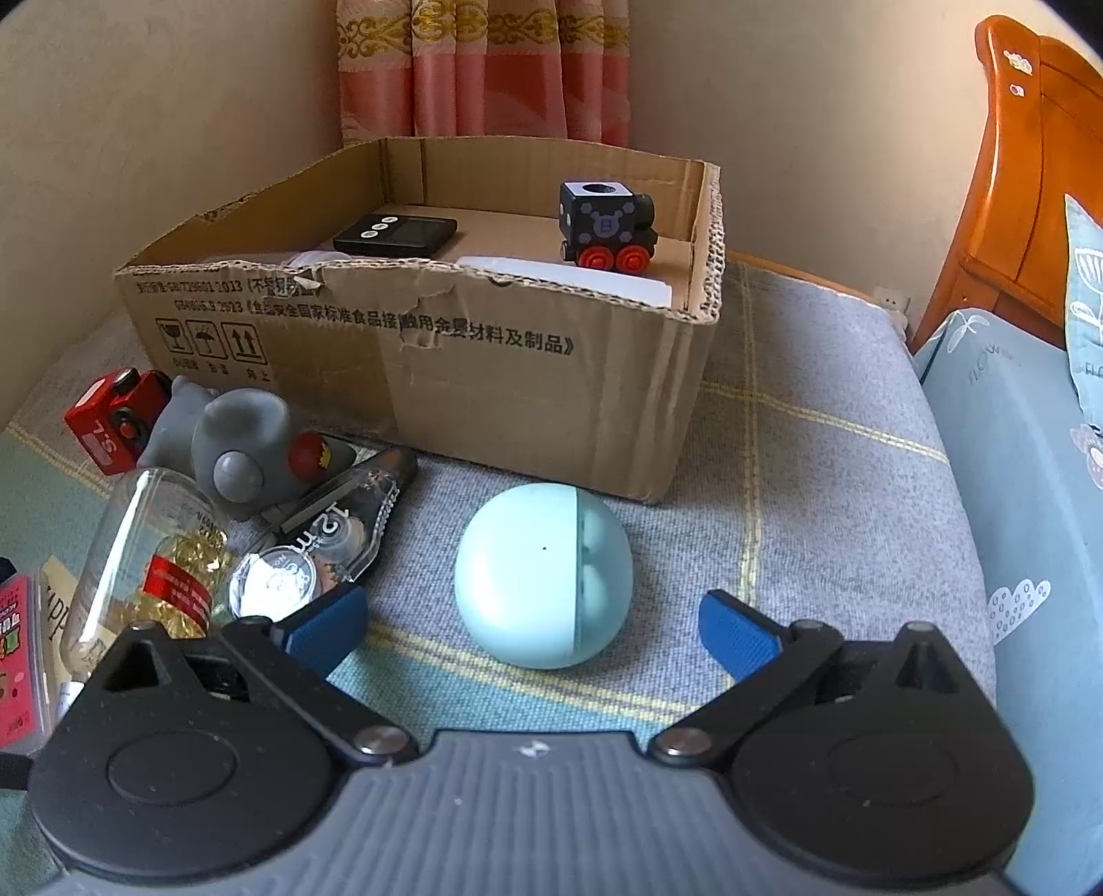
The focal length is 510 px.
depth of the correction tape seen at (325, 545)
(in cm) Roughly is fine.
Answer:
15 cm
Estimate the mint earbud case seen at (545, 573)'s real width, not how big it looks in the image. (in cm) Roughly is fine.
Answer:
5 cm
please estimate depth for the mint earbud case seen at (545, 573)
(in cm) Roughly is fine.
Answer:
13 cm
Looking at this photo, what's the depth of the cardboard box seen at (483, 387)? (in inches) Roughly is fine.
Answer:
6 in
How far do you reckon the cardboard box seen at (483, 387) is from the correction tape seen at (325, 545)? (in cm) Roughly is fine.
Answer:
7 cm
